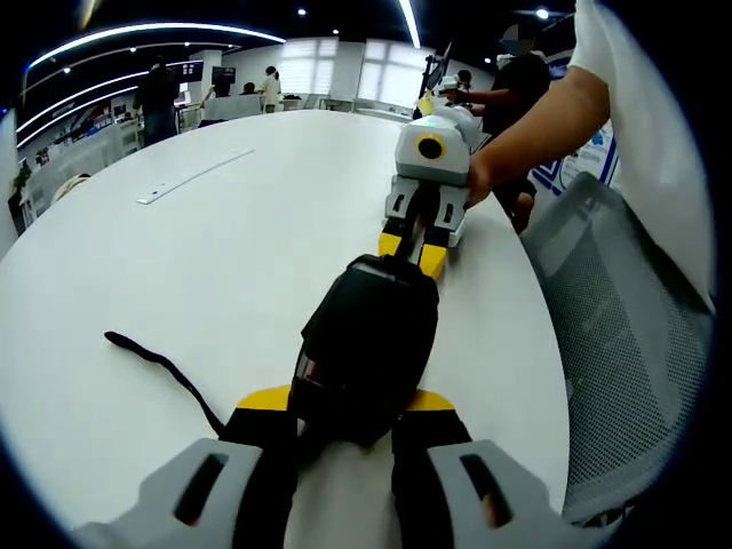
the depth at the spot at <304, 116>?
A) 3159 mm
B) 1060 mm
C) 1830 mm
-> B
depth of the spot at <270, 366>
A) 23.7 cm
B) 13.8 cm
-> B
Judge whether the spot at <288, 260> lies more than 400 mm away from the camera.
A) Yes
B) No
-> B
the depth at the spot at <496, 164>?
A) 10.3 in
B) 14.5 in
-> A
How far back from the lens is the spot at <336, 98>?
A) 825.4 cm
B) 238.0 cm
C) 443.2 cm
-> C
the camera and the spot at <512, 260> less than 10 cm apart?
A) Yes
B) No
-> B
